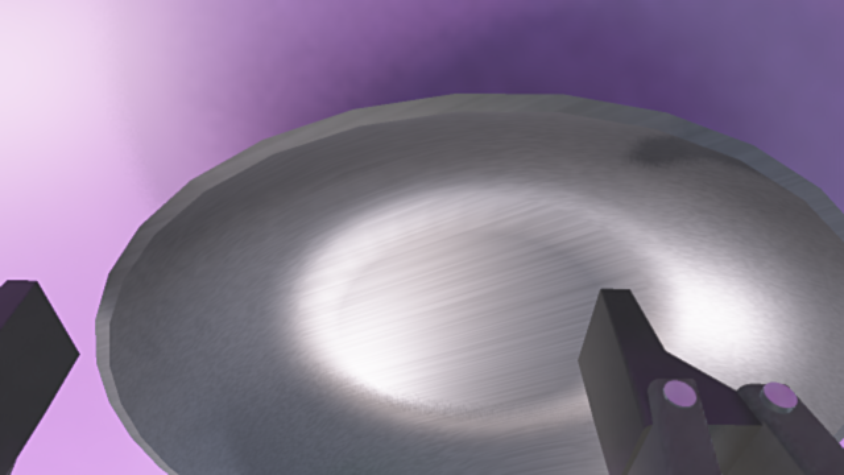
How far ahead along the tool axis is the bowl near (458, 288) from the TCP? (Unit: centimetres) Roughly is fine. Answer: 4 cm
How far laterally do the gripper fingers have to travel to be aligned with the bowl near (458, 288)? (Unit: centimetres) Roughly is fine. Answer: right: 3 cm
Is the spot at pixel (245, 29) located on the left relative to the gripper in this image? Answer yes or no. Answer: yes
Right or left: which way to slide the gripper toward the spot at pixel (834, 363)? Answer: right
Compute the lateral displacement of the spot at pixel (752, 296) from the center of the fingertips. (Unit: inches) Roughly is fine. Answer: right: 4 in
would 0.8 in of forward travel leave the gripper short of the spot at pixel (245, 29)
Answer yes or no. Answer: yes
